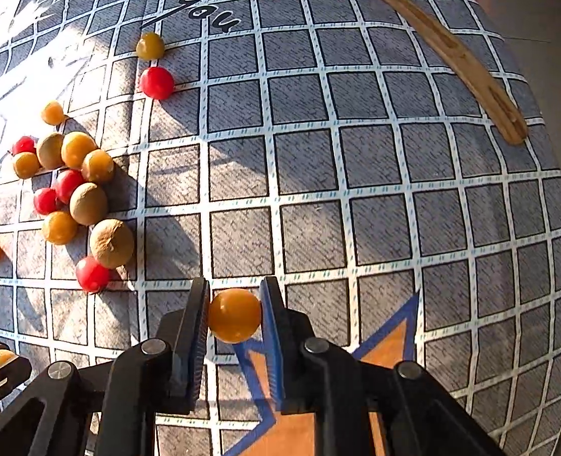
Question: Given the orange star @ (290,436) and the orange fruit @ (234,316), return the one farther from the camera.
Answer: the orange star

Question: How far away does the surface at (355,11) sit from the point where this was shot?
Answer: 19.3 cm

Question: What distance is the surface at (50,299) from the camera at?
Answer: 16.5 cm

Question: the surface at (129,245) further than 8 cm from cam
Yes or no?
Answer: yes

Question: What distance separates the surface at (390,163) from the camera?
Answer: 17.5 cm

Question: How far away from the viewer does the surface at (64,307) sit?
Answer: 16.5 cm

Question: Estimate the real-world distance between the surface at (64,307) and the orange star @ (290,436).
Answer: 16.6 cm

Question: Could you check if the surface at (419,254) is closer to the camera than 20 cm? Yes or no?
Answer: yes

